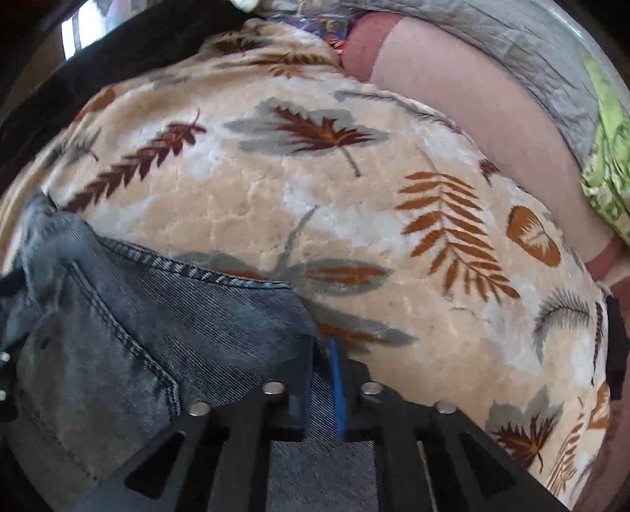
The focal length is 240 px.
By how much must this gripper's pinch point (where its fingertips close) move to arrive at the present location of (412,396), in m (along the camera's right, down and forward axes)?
(0.059, 0.040, 0.005)

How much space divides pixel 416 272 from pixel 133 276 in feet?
0.630

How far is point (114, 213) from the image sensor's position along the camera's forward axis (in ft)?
0.468

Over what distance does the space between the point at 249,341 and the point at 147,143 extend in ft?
0.746

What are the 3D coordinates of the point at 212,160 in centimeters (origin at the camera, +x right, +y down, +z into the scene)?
(-9.2, -10.1, 17.8)

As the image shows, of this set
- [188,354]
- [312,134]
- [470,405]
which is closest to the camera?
[188,354]

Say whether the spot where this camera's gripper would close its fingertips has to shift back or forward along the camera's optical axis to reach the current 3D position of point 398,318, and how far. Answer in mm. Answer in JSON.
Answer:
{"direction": "forward", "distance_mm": 25}

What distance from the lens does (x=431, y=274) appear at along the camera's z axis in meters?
0.172

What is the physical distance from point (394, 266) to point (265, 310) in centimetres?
9.6

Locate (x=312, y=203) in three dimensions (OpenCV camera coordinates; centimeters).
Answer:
(-0.5, -5.6, 17.7)

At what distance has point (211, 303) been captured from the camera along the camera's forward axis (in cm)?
12.3

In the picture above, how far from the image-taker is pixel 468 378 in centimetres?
14.2

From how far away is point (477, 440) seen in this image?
0.049 metres

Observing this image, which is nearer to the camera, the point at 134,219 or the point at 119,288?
the point at 119,288

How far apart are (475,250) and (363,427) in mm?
195

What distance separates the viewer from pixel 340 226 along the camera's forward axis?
0.174 m

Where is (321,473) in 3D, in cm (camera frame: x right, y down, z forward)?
(0.2, 10.6, 10.0)

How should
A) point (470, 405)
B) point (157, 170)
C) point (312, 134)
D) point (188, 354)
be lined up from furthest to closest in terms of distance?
point (312, 134) → point (157, 170) → point (470, 405) → point (188, 354)

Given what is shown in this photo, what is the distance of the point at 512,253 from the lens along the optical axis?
0.670 ft

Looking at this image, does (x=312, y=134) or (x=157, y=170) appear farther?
(x=312, y=134)

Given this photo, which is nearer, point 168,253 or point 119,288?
point 119,288

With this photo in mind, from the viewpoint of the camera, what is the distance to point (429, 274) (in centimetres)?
17.2

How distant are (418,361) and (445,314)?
0.042m

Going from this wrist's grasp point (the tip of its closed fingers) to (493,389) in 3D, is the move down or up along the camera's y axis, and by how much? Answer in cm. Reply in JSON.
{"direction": "down", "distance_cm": 5.4}

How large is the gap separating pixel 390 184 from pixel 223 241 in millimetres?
152

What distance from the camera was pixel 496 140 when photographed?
0.294 metres

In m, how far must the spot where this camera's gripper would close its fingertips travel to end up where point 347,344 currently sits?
0.021
